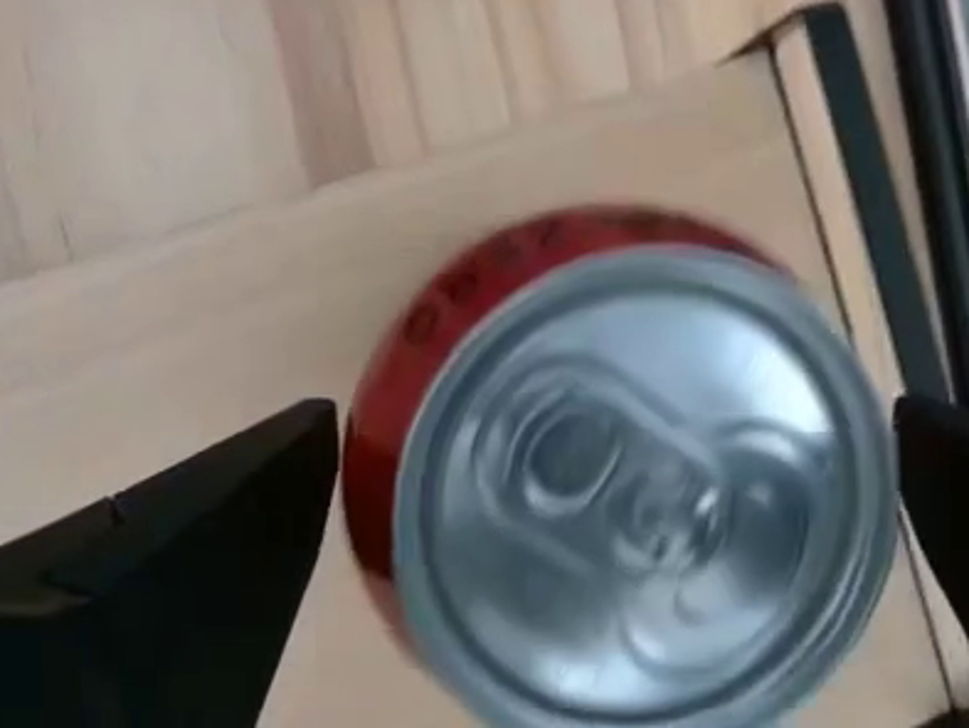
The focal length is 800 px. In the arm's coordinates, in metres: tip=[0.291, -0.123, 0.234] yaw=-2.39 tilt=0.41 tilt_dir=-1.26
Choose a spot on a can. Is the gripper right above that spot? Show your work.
Can: at (617, 460)
Going straight down, the gripper lands at: (625, 427)
Error right in the picture: about -0.002 m
Error up in the picture: about -0.004 m
Picture right, in the arm's axes = (cos(yaw), sin(yaw)) = (cos(-2.39), sin(-2.39)) = (-0.731, -0.683)
Picture up, in the arm's axes = (-sin(yaw), cos(yaw)) = (0.683, -0.731)
Move = error right * picture right + error up * picture up = -0.002 * (-0.731, -0.683) + (-0.004) * (0.683, -0.731) = (-0.001, 0.004) m
Target = tip + move = (0.291, -0.123) + (-0.001, 0.004) = (0.290, -0.119) m
Length of the move = sqrt((-0.001)^2 + 0.004^2) = 0.004 m
Lined up (within 0.02 m)? 0.004 < 0.02, so yes
